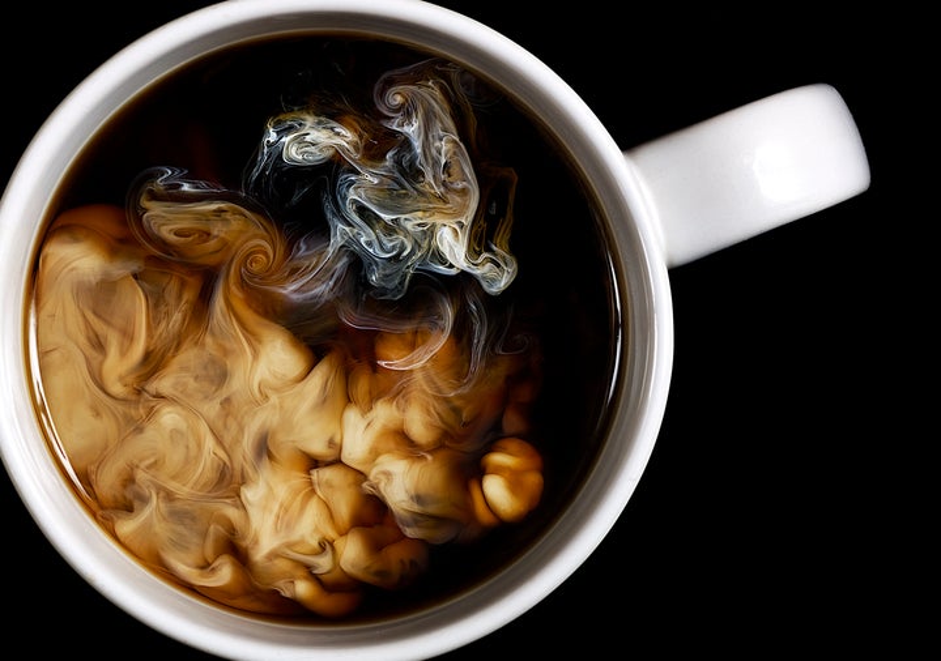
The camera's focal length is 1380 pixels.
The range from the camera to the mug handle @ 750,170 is 17.9 cm.
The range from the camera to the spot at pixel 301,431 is 19.4 cm.
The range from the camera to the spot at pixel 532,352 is 19.9 cm.
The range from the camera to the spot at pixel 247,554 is 19.4 cm.
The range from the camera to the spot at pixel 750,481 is 23.3 cm.
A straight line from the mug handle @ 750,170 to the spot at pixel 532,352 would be 4.2 cm long.
